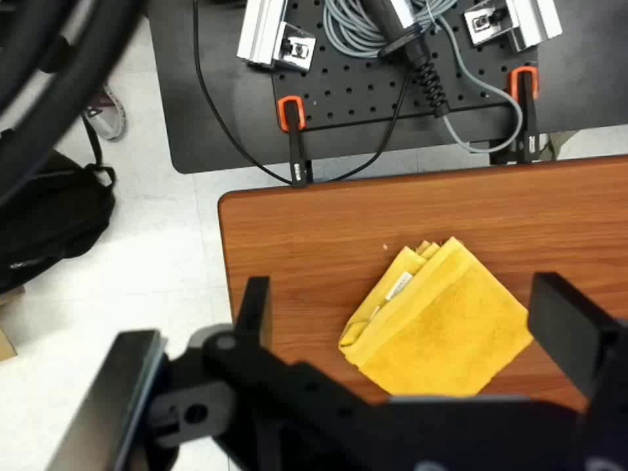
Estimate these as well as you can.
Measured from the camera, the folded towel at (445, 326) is 56.5 centimeters away.
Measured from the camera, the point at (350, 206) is 55.9 centimeters away.
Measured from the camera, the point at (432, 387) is 58.0 centimeters away.
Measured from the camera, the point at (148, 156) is 134.8 centimeters away.
